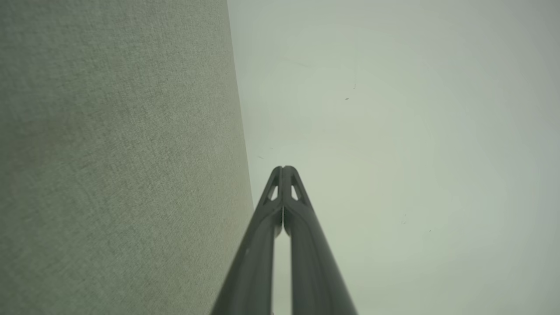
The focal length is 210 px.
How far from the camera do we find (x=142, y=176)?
0.635ft

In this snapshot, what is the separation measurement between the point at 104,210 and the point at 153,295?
10.9 cm

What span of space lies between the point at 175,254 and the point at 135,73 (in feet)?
0.635

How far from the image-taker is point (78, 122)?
0.445ft

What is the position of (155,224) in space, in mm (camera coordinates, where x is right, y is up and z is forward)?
(-125, -58, 210)

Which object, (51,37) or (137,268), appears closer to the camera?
(51,37)

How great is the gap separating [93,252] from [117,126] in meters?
0.096

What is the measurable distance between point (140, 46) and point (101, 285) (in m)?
0.204

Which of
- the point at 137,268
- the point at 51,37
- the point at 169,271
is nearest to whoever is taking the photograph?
the point at 51,37

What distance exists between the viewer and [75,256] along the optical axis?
135mm

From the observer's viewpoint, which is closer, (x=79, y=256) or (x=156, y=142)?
(x=79, y=256)

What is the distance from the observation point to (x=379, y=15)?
43.6 centimetres

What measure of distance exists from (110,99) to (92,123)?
2.5 centimetres

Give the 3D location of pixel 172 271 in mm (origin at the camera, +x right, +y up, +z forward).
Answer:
(-123, -118, 236)

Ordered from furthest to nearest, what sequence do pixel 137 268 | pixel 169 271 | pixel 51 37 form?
pixel 169 271, pixel 137 268, pixel 51 37

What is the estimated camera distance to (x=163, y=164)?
0.222 metres

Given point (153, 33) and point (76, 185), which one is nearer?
point (76, 185)

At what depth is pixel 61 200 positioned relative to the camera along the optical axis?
0.415ft

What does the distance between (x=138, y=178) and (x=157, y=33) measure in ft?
0.488

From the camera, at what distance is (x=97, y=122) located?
149 mm

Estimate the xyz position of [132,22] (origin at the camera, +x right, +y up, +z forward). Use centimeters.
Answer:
(-13.1, 12.8, 17.9)

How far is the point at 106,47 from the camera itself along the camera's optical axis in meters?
0.155

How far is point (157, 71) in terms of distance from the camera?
0.212 metres
